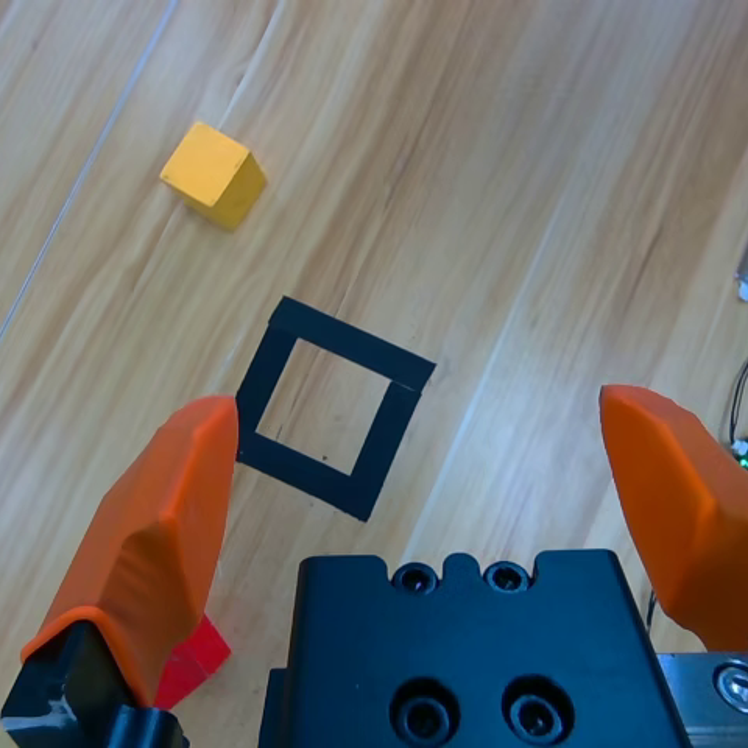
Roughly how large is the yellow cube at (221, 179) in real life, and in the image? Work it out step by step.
Physical size ~ 5.3 cm
Opposite edges: (176, 149), (255, 201)
Size in pixels = sqrt((255 - 176)**2 + (201 - 149)**2) = 95 px
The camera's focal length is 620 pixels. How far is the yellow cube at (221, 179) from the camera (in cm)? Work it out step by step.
Distance from the camera = focal length * physical size / size in pixels = 620 * 5.3 / 95 = 34.6 cm
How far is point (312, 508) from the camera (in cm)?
36.1
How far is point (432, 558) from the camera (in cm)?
35.4
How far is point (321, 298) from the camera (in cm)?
37.5
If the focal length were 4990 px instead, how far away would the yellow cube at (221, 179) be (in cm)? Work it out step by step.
Distance from the camera = focal length * physical size / size in pixels = 4990 * 5.3 / 95 = 278.4 cm
